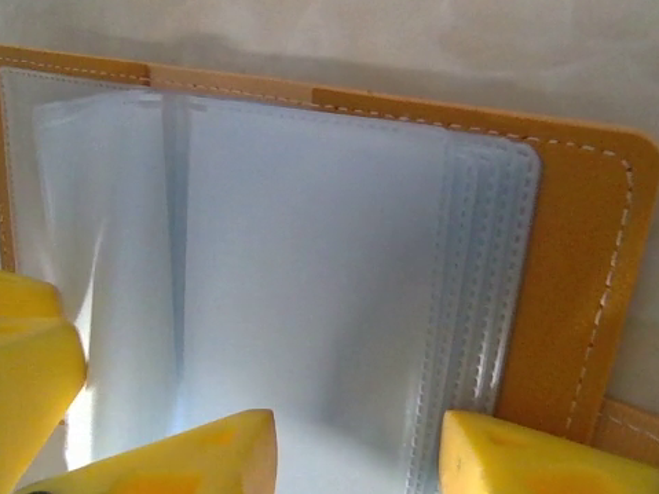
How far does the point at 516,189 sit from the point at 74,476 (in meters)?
0.072

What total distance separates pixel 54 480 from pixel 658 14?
0.328 feet

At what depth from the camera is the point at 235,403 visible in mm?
122

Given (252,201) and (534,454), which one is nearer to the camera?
(534,454)

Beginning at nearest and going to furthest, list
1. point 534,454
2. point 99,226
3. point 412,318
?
point 534,454 → point 412,318 → point 99,226

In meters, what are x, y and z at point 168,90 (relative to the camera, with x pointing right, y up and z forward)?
(-0.035, 0.034, 0.118)

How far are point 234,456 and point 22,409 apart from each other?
0.056 metres

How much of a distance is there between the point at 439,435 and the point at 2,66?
0.149 metres

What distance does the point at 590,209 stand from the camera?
7.8 cm

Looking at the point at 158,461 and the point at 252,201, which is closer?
the point at 158,461

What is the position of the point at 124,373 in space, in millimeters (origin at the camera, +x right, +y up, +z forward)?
(-51, -31, 138)

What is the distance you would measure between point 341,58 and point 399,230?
0.034 m

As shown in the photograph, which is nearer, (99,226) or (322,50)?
(322,50)

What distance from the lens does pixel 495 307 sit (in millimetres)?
87

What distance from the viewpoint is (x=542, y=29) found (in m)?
0.079

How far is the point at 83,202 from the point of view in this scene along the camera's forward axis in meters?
0.135

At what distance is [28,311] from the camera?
134 mm

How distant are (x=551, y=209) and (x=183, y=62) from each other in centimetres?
8.4

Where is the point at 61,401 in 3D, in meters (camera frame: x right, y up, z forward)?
(-0.056, -0.032, 0.118)

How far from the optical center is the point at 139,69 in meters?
0.124

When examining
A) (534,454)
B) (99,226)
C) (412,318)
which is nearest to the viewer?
(534,454)

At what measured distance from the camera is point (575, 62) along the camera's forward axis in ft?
0.252

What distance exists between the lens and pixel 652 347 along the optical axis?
0.078 meters
